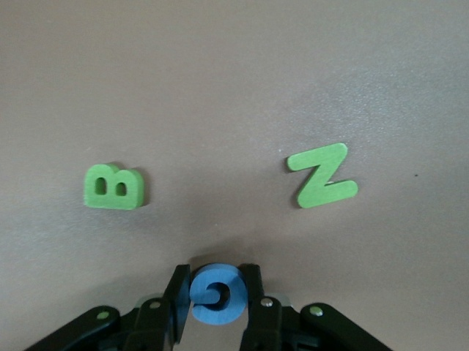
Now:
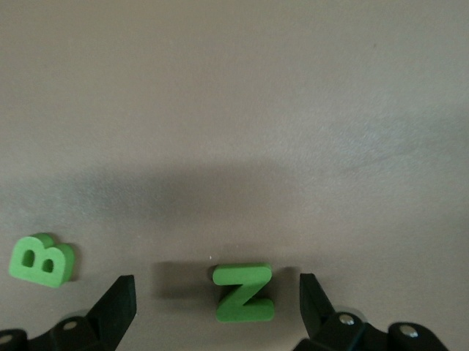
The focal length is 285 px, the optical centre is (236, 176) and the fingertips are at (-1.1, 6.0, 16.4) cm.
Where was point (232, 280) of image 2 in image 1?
[309, 163]
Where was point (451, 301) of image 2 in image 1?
out of view
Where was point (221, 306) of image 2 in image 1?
[303, 191]
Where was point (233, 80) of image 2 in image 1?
out of view
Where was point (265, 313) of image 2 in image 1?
[349, 188]
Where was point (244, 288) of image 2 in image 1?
[322, 168]
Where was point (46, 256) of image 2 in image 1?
[117, 180]
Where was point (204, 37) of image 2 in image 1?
out of view
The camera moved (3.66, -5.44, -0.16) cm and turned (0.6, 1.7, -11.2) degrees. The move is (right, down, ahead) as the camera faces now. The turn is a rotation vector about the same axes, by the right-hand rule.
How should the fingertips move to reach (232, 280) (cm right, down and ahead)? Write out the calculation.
Match in image 1: (309, 163)
Lens distortion: small
With the camera's turn undone = (309, 163) rotated by (-0.6, -1.7, 11.2) degrees = (301, 180)
Parallax in y = 180 - 280 = -100 px
Pixels from centre = 180 - 176 = 4 px
Depth = (focal length × move down - pixels from centre × move ahead) / parallax = (285 × (-5.44) - 4 × (-0.16)) / (-100) = (-1550.4 - (-0.64)) / (-100) = -1549.76 / (-100) = 15.5 cm
Right of the camera = (x - centre x) × depth / focal length = (232 - 236) × 15.5 / 285 = -0.2 cm
Down from the camera = (y - centre y) × depth / focal length = (280 - 176) × 15.5 / 285 = 5.7 cm
From the fingertips = (right, down, depth) - fingertips = (-0.2, 5.7, 15.5) - (-1.1, 6.0, 16.4) = (0.9, -0.3, -0.9) cm
Between the fingers? yes
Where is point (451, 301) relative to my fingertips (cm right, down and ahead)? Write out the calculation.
Match in image 1: out of view, so can't triangulate
Depth by eye ≈ 15.3 cm
Right of the camera ≈ 11.7 cm
Down from the camera ≈ 6.8 cm
From the fingertips = (right, down, depth) - fingertips = (11.7, 6.8, 15.3) - (-1.1, 6.0, 16.4) = (12.8, 0.8, -1.1) cm
Between the fingers? no
